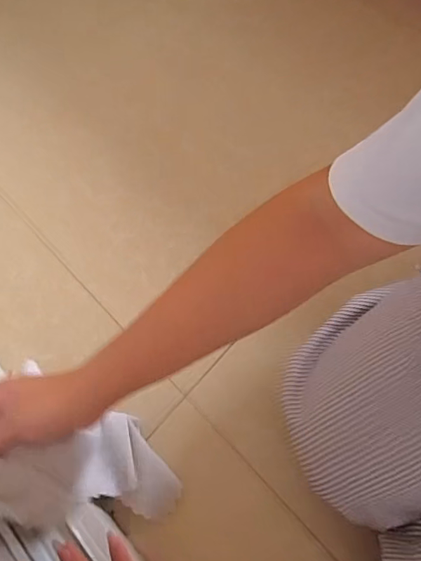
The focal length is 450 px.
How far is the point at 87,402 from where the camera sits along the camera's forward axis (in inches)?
14.81

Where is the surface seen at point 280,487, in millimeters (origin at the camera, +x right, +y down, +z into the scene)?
(69, 222, 600)

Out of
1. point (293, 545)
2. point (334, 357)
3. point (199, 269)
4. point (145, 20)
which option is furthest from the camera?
point (145, 20)

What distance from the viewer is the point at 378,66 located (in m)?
0.839

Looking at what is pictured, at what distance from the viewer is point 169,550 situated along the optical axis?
0.550 metres

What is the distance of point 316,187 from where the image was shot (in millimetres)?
327

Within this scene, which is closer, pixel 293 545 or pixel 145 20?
pixel 293 545

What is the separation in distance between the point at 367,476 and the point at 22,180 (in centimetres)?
55.8

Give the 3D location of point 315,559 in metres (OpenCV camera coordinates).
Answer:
(0.102, 0.292, 0.605)

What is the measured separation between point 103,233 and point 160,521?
0.358 m

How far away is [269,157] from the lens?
727 millimetres

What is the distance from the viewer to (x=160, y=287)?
0.654 meters

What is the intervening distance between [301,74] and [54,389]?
0.735m

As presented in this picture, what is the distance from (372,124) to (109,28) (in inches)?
21.04

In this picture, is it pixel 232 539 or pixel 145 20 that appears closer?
pixel 232 539

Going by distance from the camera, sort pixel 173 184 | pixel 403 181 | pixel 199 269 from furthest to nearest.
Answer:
pixel 173 184 → pixel 199 269 → pixel 403 181

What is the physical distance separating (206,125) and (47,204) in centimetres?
30.5

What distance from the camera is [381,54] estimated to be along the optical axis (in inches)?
33.49

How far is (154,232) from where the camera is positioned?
67.2 centimetres

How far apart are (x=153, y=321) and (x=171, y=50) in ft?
2.194

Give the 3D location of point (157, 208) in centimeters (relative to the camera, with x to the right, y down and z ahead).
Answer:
(-8.6, -11.9, 68.2)

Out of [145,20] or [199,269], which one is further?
[145,20]

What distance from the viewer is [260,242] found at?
0.350 m
